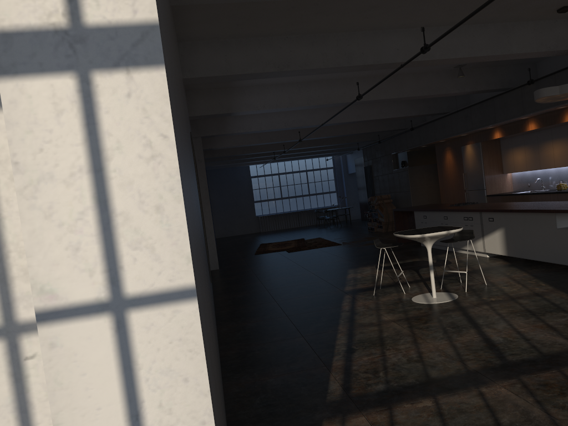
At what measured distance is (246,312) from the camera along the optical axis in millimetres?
7373

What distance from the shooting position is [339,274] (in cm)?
974

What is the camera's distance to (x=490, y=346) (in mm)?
4620

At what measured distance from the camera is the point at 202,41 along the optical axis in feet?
22.7

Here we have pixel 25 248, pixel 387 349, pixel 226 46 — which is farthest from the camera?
pixel 226 46

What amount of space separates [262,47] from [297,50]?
512mm

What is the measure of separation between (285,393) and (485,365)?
1.72m

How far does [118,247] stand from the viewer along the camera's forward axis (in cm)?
129

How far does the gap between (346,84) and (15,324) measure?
9695mm

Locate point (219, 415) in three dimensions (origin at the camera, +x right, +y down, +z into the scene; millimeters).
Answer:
(-337, 759, 1941)

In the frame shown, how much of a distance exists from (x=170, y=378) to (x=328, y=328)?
4762 mm

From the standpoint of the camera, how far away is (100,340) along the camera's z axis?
50.5 inches

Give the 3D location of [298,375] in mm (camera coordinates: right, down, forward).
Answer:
(-61, 1394, 4504)

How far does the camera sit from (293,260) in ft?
41.8

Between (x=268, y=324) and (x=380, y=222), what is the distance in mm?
11466

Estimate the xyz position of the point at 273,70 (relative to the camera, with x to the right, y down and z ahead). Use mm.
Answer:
(-462, -2226, 7119)

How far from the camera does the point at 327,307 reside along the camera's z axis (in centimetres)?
704

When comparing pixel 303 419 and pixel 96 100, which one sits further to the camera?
pixel 303 419

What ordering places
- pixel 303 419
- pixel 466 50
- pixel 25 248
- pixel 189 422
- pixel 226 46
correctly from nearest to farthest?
pixel 25 248, pixel 189 422, pixel 303 419, pixel 226 46, pixel 466 50

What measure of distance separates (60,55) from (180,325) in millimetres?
758

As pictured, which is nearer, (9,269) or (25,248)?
(25,248)

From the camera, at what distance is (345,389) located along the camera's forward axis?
4.05 metres

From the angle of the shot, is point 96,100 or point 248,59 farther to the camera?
point 248,59
